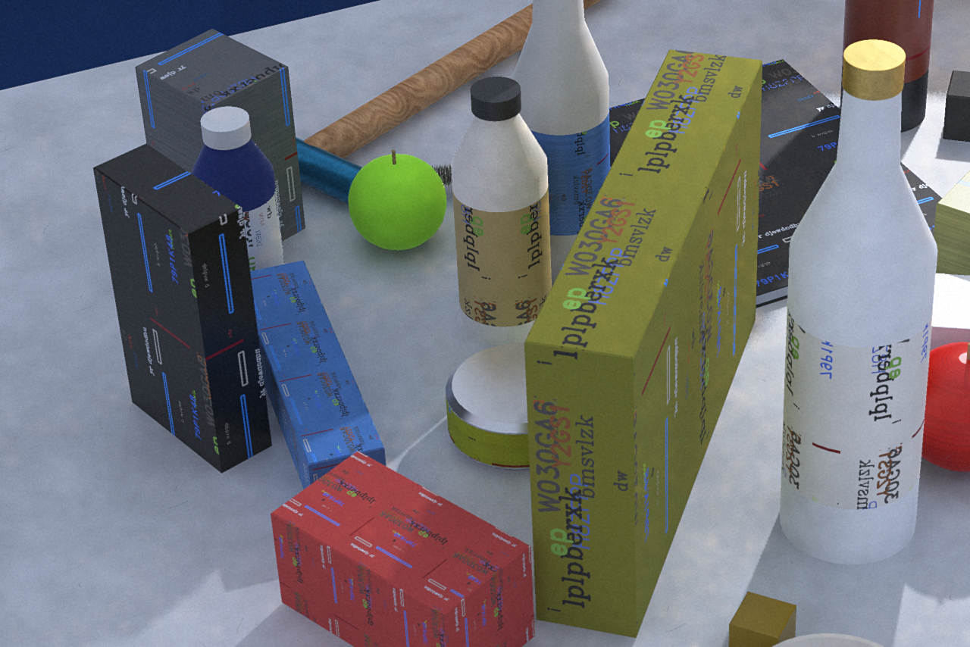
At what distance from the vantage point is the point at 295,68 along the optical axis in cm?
179.9

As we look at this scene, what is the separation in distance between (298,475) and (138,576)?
117 millimetres

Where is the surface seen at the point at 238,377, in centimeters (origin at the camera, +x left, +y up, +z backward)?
(14.2, -3.1, -139.5)

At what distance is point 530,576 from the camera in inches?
50.06

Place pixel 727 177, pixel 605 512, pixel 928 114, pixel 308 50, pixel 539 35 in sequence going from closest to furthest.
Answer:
pixel 605 512 < pixel 727 177 < pixel 539 35 < pixel 928 114 < pixel 308 50

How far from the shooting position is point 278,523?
1290mm

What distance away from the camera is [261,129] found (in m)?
1.557

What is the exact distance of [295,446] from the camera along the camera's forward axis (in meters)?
1.403

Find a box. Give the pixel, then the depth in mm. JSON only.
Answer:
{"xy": [185, 305], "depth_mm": 1362}

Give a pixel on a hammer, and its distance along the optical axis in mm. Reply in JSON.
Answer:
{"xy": [405, 104], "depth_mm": 1713}

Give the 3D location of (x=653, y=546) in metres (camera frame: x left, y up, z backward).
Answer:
(-0.091, -0.120, -1.304)

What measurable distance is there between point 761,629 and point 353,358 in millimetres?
363

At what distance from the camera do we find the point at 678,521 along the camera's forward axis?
4.476ft

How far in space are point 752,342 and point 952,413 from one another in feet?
0.599

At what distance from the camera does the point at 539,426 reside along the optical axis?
122.7 centimetres

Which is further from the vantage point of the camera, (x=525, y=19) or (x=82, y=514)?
(x=525, y=19)

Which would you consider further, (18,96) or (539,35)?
(18,96)

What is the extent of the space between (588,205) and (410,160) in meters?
0.130

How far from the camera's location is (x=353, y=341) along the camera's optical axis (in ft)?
4.991
